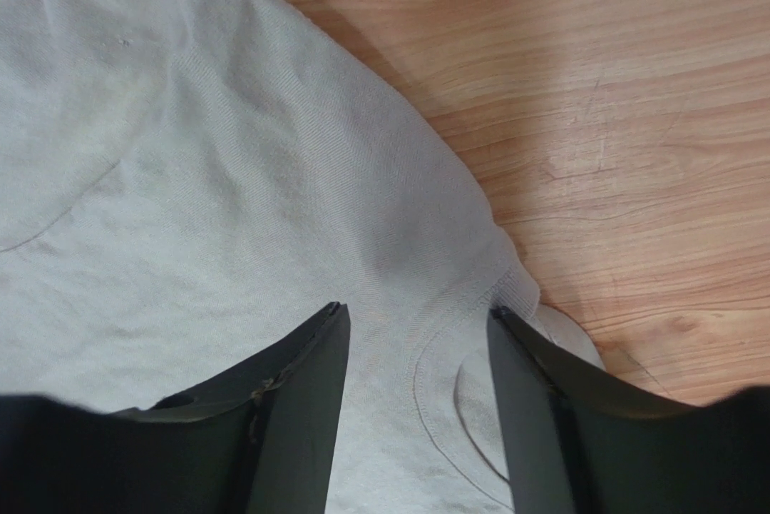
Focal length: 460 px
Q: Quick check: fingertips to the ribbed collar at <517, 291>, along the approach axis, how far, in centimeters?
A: The ribbed collar at <517, 291>: 1.6 centimeters.
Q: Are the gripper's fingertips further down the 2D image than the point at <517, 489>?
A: No.
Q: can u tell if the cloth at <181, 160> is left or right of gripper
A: Should be left.
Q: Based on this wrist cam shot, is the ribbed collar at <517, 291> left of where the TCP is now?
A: no
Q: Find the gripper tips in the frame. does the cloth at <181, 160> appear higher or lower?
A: The cloth at <181, 160> is higher in the frame.
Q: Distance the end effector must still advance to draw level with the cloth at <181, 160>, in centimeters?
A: About 4.6 centimeters along the axis.
